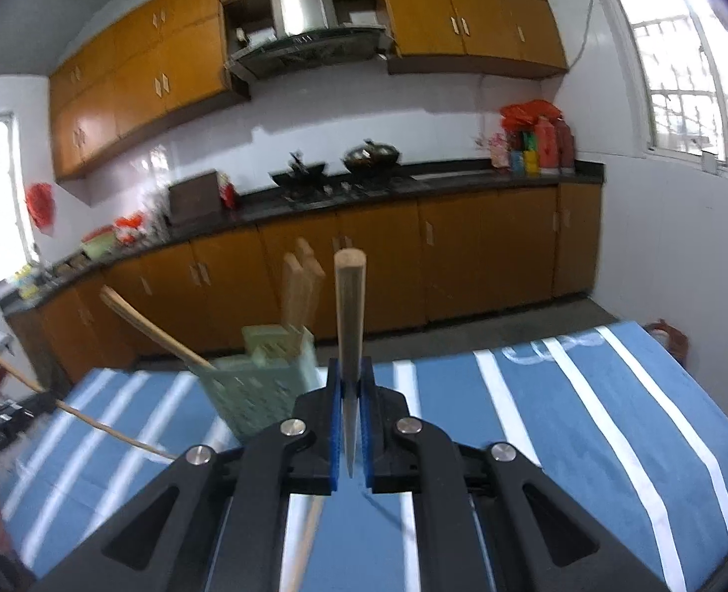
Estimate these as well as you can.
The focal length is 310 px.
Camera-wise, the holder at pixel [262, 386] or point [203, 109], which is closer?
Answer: holder at pixel [262, 386]
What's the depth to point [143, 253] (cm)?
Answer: 135.5
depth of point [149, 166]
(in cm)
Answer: 166.3
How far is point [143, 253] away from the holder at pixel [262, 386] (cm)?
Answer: 157.2
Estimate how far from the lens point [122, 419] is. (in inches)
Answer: 14.9
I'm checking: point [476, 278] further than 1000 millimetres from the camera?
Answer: Yes.
